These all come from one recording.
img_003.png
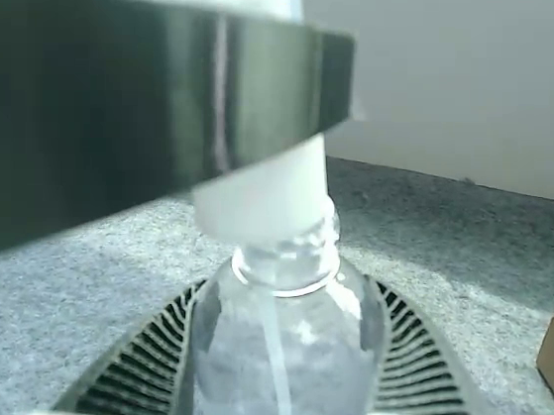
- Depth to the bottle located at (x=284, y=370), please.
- Roughly 94 mm
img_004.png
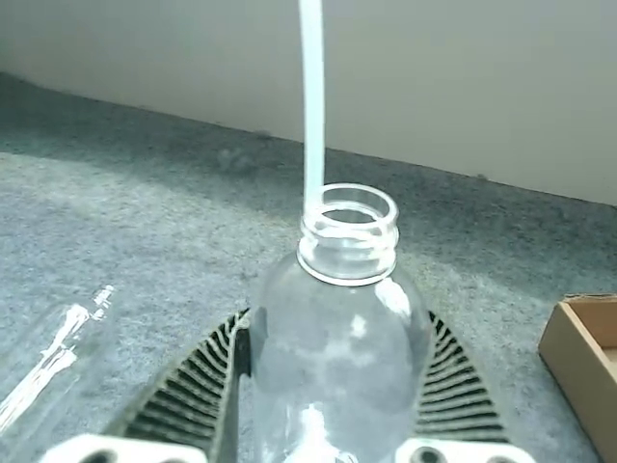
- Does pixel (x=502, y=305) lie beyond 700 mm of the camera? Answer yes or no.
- No
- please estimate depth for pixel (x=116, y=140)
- Roughly 485 mm
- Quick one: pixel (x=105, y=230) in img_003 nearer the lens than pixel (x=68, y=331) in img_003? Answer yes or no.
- No
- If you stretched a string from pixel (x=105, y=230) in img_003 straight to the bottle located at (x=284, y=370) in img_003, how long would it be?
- Roughly 314 mm
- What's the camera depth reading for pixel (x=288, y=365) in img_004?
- Roughly 112 mm
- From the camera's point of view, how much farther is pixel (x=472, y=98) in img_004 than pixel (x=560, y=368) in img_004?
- Roughly 168 mm
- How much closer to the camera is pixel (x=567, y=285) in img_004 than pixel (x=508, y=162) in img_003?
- 106 mm
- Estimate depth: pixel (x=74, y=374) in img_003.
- Roughly 254 mm
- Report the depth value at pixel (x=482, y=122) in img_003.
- Roughly 418 mm
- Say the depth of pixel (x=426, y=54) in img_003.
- Roughly 409 mm
